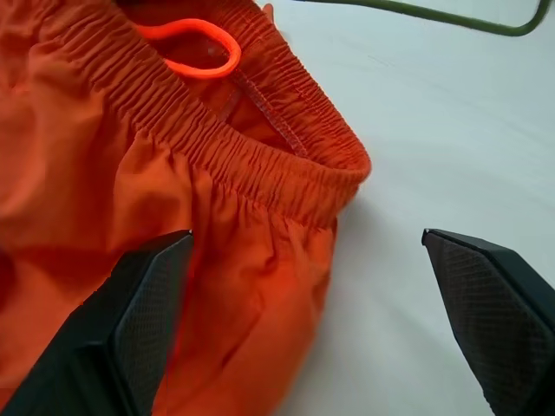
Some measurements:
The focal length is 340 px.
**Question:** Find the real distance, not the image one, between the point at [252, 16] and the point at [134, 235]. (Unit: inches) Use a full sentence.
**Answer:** The estimated distance from the point at [134, 235] to the point at [252, 16] is 4 inches.

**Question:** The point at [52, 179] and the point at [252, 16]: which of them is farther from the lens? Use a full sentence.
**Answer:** In this photo, of the point at [52, 179] and the point at [252, 16], the more distant one is the point at [252, 16].

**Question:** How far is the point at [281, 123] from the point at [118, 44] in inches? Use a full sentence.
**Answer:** The 3D distance between the point at [281, 123] and the point at [118, 44] comes to 3 inches.

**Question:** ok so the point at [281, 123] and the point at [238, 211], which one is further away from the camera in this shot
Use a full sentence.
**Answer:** Between the point at [281, 123] and the point at [238, 211], the greater distance from the camera belongs to the point at [281, 123].

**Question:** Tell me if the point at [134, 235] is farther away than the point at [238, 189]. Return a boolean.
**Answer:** False

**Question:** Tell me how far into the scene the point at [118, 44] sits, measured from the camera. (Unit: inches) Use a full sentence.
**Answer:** The point at [118, 44] has a depth from the camera of 4 inches.

